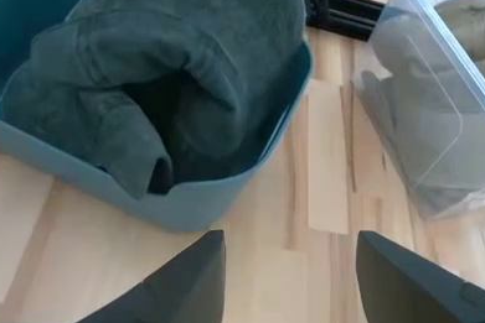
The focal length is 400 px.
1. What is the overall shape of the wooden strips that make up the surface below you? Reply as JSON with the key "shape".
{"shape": "rectangular"}
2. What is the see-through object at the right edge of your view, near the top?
a clear plastic container
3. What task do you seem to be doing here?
I seem to be moving cloths into or out of containers on a wooden surface.
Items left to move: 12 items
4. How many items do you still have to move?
12 items
5. What's the straight-line gap from fingertip to the bin at (x=174, y=196)? Roughly is fine.
18 centimetres away.
